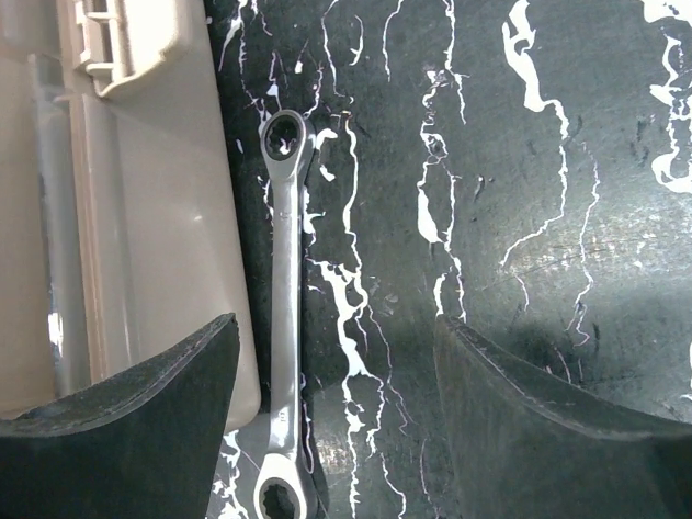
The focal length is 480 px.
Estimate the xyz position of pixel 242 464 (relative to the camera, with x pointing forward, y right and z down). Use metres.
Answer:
(0.280, -0.061, 0.122)

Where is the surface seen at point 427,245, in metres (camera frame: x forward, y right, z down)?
(0.230, 0.039, -0.007)

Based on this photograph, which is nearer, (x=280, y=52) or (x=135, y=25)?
(x=135, y=25)

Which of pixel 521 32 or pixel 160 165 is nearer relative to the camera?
pixel 521 32

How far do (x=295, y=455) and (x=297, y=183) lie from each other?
0.15 meters

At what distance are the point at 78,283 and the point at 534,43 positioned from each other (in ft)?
0.72

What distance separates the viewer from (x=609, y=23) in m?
0.20

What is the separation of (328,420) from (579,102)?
193mm

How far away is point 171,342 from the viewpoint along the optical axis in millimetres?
221

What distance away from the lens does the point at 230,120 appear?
0.30m

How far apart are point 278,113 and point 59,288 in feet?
0.48

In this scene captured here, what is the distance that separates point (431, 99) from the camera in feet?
0.76

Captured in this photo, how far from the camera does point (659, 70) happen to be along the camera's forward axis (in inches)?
7.30

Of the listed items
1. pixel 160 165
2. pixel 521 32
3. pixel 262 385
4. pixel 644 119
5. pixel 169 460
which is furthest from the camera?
pixel 262 385

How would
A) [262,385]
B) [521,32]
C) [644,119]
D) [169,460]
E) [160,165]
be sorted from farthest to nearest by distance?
1. [262,385]
2. [160,165]
3. [521,32]
4. [644,119]
5. [169,460]

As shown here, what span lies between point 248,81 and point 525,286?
20.6cm

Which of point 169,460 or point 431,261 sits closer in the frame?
point 169,460

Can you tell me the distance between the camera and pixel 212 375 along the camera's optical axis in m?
0.12

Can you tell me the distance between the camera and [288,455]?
0.828 feet

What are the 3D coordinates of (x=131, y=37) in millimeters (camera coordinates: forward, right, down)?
(202, -92, -95)

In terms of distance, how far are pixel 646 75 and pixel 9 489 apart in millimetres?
229

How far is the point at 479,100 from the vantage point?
0.22 m

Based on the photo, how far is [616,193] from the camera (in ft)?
0.62
